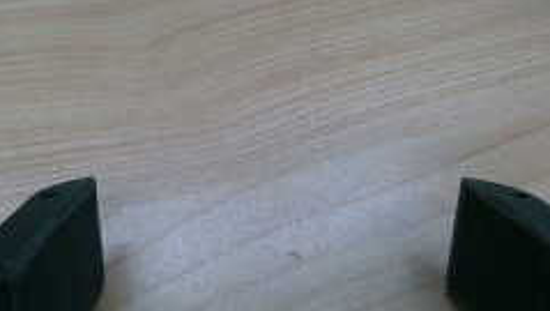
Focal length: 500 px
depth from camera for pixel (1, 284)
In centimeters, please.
5.7 cm

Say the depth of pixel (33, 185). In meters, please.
0.114 m

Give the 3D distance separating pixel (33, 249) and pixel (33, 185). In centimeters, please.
5.6 cm

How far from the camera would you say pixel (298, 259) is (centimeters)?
11.1 cm

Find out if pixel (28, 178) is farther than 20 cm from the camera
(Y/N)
N

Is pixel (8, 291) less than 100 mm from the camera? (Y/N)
Y

